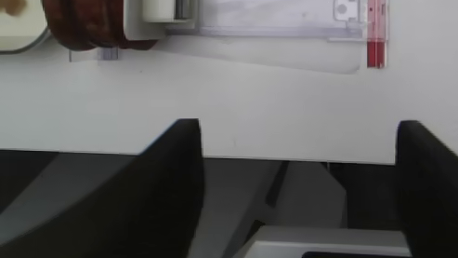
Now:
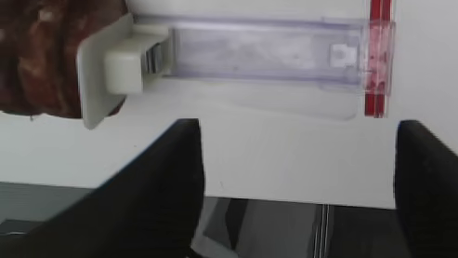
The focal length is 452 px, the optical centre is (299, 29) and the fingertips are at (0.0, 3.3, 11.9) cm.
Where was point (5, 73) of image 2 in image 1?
out of view
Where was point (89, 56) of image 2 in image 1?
out of view
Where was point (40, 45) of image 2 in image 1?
out of view
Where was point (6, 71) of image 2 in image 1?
out of view
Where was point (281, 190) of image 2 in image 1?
[290, 148]
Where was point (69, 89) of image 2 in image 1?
[112, 5]
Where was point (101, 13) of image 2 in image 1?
out of view
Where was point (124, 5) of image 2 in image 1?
out of view
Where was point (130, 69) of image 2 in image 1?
out of view
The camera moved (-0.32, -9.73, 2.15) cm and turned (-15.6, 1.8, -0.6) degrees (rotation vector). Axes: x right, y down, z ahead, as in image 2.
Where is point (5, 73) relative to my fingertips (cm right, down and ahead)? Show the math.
Match in image 1: out of view, so can't triangulate
Estimated depth ~ 18.7 cm
Right of the camera ~ -12.0 cm
Down from the camera ~ 1.8 cm
Offset = (right, down, depth) - fingertips = (-12.0, 1.8, 18.7) - (0.0, 3.3, 11.9) = (-12.0, -1.5, 6.8) cm
Between the fingers? no
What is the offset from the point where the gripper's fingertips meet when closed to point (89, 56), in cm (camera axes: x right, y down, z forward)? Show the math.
Match in image 1: out of view, so can't triangulate
Estimated depth ~ 18.7 cm
Right of the camera = (x - centre x) * depth / focal length = (89 - 299) * 18.7 / 452 = -8.7 cm
Down from the camera = (y - centre y) * depth / focal length = (56 - 29) * 18.7 / 452 = 1.1 cm
Offset = (right, down, depth) - fingertips = (-8.7, 1.1, 18.7) - (0.0, 3.3, 11.9) = (-8.7, -2.2, 6.8) cm
Between the fingers? no
